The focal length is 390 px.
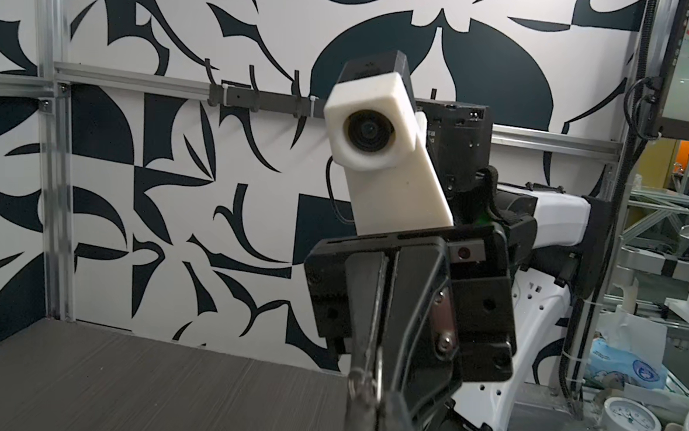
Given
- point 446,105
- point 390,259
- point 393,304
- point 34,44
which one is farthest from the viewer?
point 34,44

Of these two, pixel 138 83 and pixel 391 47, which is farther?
pixel 138 83

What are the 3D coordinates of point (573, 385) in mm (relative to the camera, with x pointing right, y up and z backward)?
(427, -293, -710)

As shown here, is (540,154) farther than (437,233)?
Yes

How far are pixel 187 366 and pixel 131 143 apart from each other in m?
0.404

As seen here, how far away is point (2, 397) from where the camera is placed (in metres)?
0.625

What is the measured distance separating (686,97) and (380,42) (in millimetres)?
458

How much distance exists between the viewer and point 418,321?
0.150 meters

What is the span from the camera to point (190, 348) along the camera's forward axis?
769 millimetres

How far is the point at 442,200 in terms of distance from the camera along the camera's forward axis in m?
0.189

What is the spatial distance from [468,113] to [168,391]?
63.9cm

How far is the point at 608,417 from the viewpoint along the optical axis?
0.624m

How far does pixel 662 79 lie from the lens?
0.468 meters

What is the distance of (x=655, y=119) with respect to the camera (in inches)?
18.93

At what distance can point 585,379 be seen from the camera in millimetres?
734

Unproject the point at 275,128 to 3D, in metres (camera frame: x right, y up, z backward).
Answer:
(-0.123, 0.151, -0.726)

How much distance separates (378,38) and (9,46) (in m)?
0.618

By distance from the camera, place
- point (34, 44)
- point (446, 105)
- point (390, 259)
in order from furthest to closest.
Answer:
1. point (34, 44)
2. point (446, 105)
3. point (390, 259)

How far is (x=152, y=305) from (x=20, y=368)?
21.5 centimetres

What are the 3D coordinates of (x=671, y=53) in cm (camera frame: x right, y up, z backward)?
(42.0, 19.4, -46.0)

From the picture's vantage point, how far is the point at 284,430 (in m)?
0.608

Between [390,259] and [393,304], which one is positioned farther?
[390,259]

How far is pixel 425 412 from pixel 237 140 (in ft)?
2.166
